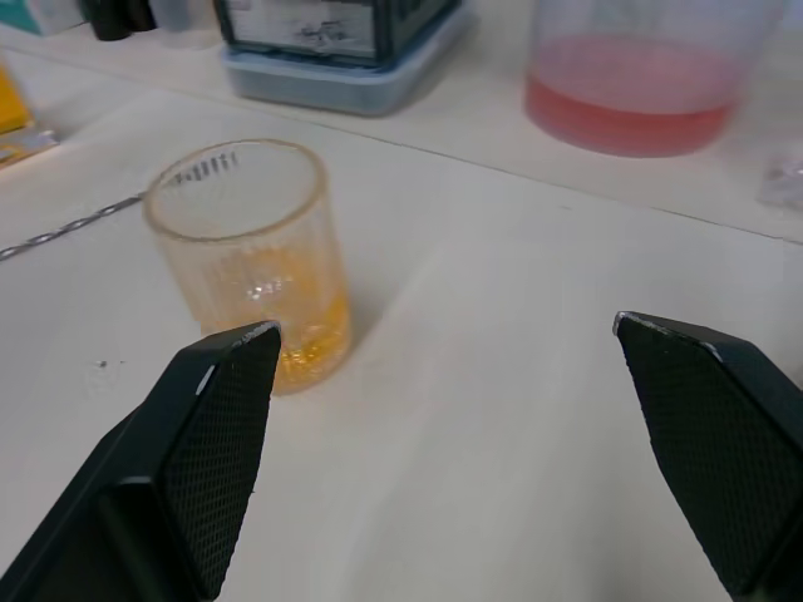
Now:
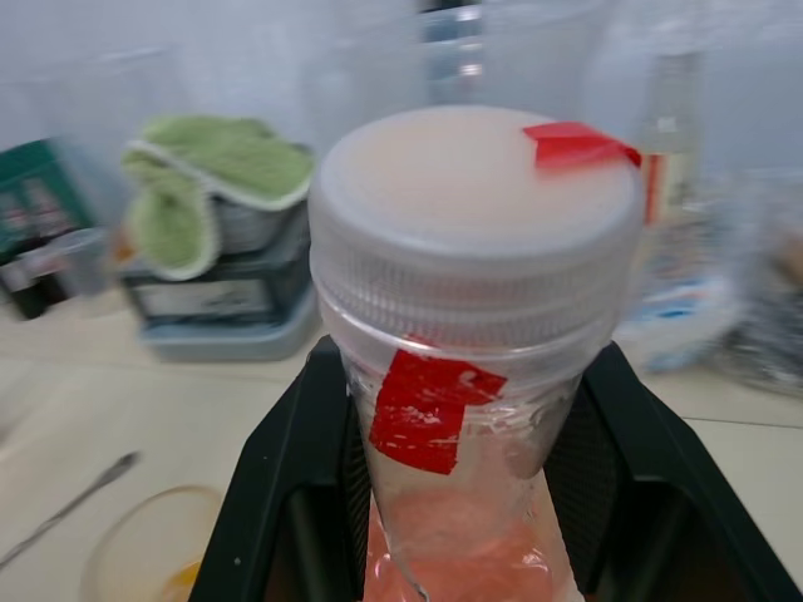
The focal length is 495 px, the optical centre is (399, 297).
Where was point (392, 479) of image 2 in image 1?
moved
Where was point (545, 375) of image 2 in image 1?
out of view
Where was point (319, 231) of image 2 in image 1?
out of view
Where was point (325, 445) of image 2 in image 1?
on the gripper
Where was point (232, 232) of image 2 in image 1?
out of view
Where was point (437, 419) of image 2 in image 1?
out of view
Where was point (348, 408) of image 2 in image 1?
on the gripper
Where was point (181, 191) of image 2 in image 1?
out of view
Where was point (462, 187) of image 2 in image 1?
out of view
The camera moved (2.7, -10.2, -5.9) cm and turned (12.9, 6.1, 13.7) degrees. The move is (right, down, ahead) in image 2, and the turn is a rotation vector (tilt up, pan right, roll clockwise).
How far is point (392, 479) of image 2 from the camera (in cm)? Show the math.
Match in image 1: it moved, so can't triangulate
Depth by eye ~ 6.9 cm
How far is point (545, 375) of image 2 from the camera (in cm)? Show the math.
Match in image 1: out of view, so can't triangulate
Depth by eye ~ 5.8 cm
